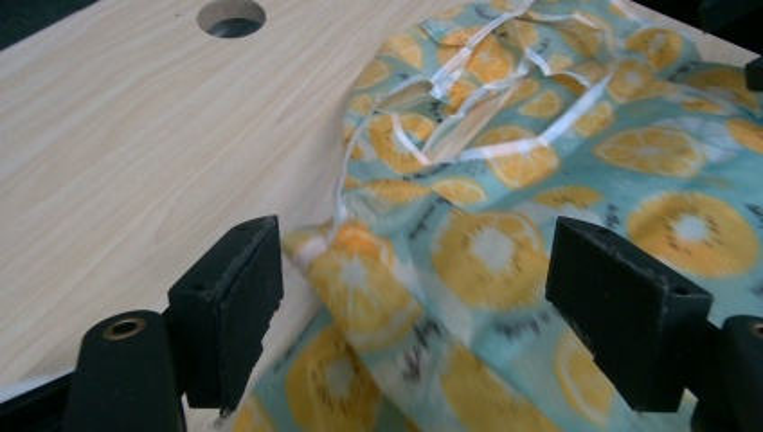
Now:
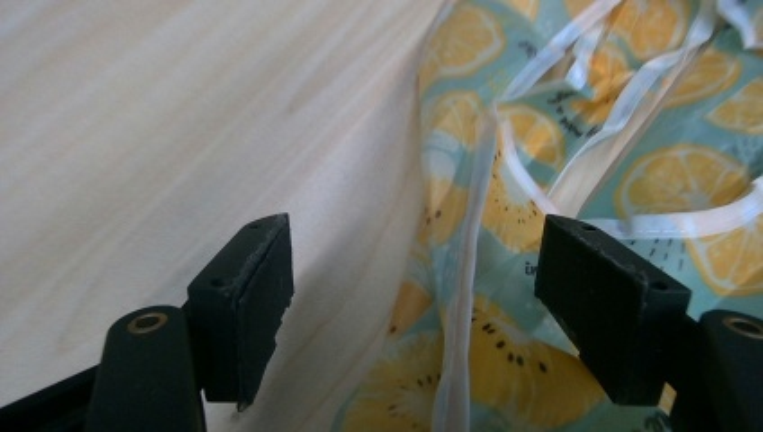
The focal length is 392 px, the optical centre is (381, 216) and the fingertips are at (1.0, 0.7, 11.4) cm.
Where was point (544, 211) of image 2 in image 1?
[419, 158]
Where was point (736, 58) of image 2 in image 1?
[539, 81]
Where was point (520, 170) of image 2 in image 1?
[405, 138]
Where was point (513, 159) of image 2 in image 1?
[401, 133]
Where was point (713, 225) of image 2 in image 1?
[500, 152]
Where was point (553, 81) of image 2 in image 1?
[421, 94]
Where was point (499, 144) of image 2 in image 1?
[390, 124]
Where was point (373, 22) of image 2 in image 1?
[325, 75]
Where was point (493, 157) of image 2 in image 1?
[387, 130]
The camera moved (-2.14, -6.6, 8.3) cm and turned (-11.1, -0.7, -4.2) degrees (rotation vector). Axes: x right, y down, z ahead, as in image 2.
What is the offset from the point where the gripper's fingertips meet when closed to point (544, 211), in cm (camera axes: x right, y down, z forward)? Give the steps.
Match in image 1: (419, 158)
Lens distortion: small
With the camera's turn undone = (419, 158) rotated by (11.1, 0.7, 4.2) degrees = (433, 80)
Disparity in y = 80 − 211 = -131 px
Pixels from centre = 80 − 216 = -136 px
Depth = (focal length × move down − pixels from centre × move ahead) ÷ disparity = (392 × (-6.6) − (-136) × 8.3) ÷ (-131) = (-2587.2 − (-1128.8)) ÷ (-131) = -1458.4 ÷ (-131) = 11.1 cm
Right of the camera = (x − centre x) × depth ÷ focal length = (544 − 381) × 11.1 ÷ 392 = 4.6 cm
Down from the camera = (y − centre y) × depth ÷ focal length = (211 − 216) × 11.1 ÷ 392 = -0.1 cm
Offset = (right, down, depth) − fingertips = (4.6, -0.1, 11.1) − (1.0, 0.7, 11.4) = (3.6, -0.8, -0.3) cm
Between the fingers? maybe
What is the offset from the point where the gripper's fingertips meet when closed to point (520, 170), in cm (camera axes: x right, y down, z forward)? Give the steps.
Match in image 1: (405, 138)
Lens distortion: small
With the camera's turn undone = (405, 138) rotated by (11.1, 0.7, 4.2) degrees = (420, 57)
Disparity in y = 57 − 170 = -113 px
Pixels from centre = 57 − 216 = -159 px
Depth = (focal length × move down − pixels from centre × move ahead) ÷ disparity = (392 × (-6.6) − (-159) × 8.3) ÷ (-113) = (-2587.2 − (-1319.7)) ÷ (-113) = -1267.5 ÷ (-113) = 11.2 cm
Right of the camera = (x − centre x) × depth ÷ focal length = (520 − 381) × 11.2 ÷ 392 = 4.0 cm
Down from the camera = (y − centre y) × depth ÷ focal length = (170 − 216) × 11.2 ÷ 392 = -1.3 cm
Offset = (right, down, depth) − fingertips = (4.0, -1.3, 11.2) − (1.0, 0.7, 11.4) = (3.0, -2.0, -0.2) cm
Between the fingers? no
